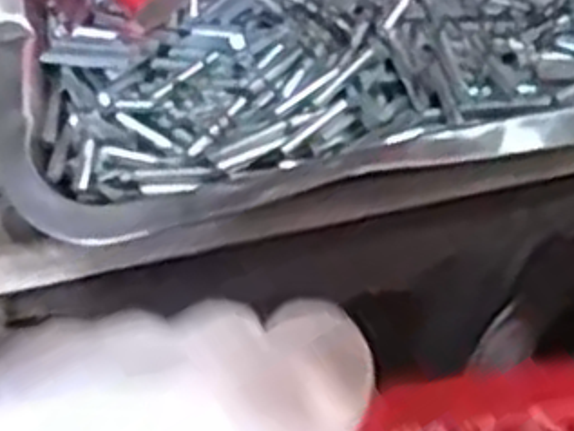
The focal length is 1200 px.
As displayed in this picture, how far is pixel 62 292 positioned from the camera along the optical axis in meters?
0.37

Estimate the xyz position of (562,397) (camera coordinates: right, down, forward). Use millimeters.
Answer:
(63, 42, 283)

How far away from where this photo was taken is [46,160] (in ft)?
1.22

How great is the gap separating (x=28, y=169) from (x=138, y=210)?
36 millimetres

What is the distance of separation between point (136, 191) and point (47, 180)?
27 millimetres

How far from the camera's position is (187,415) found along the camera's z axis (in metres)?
0.26

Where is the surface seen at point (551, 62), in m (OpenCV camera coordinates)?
(0.084, -0.049, 0.383)

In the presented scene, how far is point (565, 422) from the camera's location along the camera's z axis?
282 mm

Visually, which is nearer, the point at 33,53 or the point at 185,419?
the point at 185,419

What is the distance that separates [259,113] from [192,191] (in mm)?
35

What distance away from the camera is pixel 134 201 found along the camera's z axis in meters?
0.36

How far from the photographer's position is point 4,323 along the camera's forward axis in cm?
37.3

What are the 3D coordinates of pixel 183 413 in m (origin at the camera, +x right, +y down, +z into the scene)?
(-0.022, 0.042, 0.258)

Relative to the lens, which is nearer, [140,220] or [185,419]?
[185,419]

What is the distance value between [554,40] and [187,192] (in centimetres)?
12.9

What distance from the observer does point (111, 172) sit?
37.1cm

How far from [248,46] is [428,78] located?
0.06 metres

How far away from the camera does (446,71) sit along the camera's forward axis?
384 mm

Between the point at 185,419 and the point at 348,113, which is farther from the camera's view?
the point at 348,113

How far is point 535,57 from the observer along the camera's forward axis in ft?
1.26

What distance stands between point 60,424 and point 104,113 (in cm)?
13.7
